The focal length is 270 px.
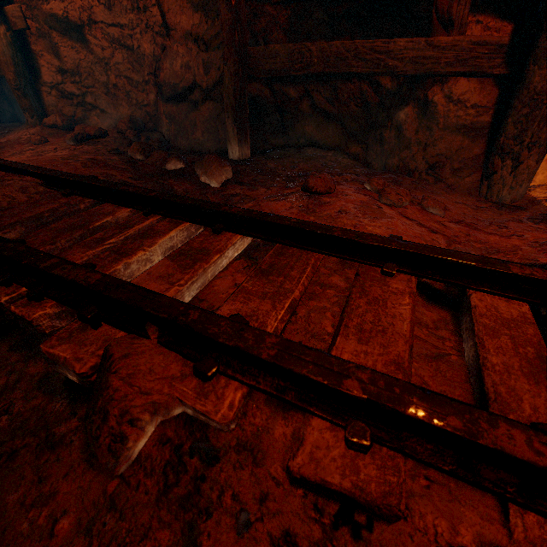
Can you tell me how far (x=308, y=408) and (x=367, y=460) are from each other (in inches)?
6.3

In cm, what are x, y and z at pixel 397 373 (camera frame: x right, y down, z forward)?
(34, 28, 76)

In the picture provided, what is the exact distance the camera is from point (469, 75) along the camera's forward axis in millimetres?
2160

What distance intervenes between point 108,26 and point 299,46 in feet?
10.2

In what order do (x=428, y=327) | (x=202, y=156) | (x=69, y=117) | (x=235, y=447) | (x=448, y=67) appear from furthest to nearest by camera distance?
(x=69, y=117), (x=202, y=156), (x=448, y=67), (x=428, y=327), (x=235, y=447)

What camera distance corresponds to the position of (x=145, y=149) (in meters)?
3.00

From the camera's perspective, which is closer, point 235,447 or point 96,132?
point 235,447

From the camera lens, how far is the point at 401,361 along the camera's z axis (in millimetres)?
795

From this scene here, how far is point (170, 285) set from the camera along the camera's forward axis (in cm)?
106

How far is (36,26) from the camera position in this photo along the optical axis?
387 cm

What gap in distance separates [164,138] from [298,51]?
253 cm

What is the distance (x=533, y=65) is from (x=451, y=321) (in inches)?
81.2

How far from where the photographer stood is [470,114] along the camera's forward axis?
2.26 m

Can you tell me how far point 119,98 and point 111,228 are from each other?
164 inches

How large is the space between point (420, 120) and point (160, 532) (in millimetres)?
3104

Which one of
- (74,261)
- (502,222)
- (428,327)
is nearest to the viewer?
(428,327)

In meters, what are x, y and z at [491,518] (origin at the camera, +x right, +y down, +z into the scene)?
(0.42, 0.48, 0.53)

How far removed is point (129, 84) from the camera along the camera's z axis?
414 centimetres

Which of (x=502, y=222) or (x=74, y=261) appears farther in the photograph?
(x=502, y=222)

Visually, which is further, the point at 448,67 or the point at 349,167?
the point at 349,167

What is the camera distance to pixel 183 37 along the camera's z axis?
3.30m

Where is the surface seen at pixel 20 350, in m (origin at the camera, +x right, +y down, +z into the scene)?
(-1.02, 0.31, 1.11)

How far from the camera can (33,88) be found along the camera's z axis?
415 cm
